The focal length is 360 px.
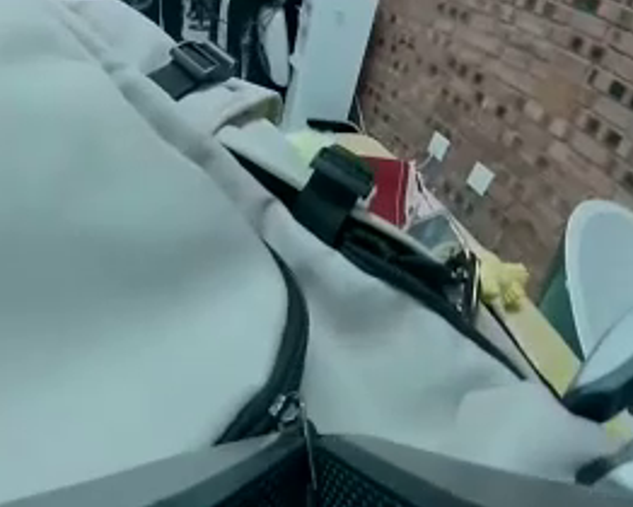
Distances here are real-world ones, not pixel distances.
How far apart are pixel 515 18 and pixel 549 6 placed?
5.08 inches

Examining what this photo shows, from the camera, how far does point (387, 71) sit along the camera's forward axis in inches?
64.08

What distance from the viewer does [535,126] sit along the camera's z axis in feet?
3.440

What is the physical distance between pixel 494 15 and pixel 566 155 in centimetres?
55.6

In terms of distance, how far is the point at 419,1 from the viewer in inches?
53.11

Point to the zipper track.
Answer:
(293,341)

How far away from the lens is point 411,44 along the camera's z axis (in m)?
1.446

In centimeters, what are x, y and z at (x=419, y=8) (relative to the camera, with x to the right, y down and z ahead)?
(44.5, -104.6, 136.2)

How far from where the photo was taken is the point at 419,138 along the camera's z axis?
153.5 centimetres

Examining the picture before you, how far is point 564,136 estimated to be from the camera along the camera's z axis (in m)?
0.970

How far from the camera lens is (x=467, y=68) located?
4.044 feet

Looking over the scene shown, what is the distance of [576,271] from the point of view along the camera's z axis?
46.1 cm

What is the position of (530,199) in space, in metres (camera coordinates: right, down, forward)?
(0.714, -0.182, 1.119)

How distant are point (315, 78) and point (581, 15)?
45.83 inches

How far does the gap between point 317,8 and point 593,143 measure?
1225 millimetres
